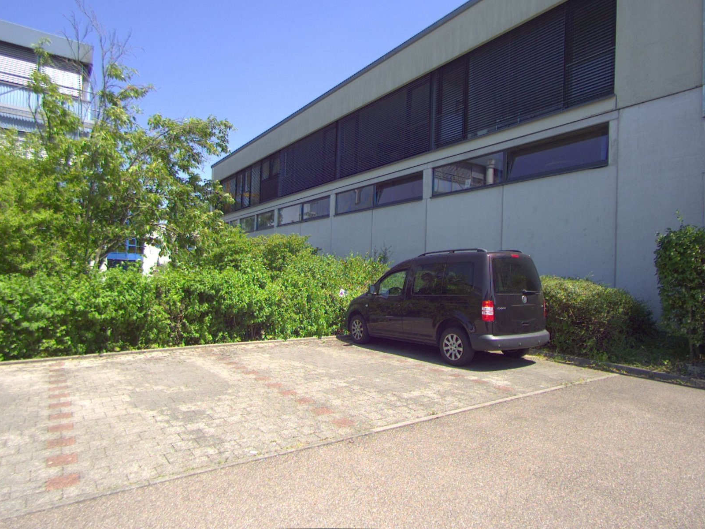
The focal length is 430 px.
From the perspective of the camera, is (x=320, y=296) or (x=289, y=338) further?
(x=320, y=296)

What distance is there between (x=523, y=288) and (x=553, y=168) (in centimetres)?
523

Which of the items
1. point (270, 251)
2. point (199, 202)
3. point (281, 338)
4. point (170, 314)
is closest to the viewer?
point (170, 314)

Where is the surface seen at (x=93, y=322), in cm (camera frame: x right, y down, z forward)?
(-443, 96, 719)

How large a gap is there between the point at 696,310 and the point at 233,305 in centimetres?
787

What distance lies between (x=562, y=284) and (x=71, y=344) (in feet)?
28.8

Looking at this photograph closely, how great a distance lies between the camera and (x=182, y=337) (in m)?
8.59

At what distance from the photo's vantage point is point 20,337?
6.74 meters

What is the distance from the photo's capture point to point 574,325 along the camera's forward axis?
785cm

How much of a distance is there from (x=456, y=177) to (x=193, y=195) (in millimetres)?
8093

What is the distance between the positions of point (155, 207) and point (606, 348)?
977 cm

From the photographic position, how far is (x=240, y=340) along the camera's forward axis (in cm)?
867

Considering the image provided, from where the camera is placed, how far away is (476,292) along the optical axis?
6.93m

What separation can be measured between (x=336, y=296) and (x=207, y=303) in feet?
10.7

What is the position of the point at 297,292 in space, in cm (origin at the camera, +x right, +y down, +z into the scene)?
(-128, 63, 1001)

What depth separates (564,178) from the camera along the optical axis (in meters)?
10.7

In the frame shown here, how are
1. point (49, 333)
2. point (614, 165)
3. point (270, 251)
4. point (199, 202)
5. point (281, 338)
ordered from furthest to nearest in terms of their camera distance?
point (270, 251)
point (199, 202)
point (614, 165)
point (281, 338)
point (49, 333)

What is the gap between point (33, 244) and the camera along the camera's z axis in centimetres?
764

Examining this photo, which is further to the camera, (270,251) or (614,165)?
(270,251)

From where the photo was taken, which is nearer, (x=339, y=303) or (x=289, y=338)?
(x=289, y=338)

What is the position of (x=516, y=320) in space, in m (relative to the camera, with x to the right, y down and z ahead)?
(2.61, 0.85, 7.06)

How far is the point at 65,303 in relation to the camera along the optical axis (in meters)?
6.90

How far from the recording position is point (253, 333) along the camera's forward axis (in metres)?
9.19
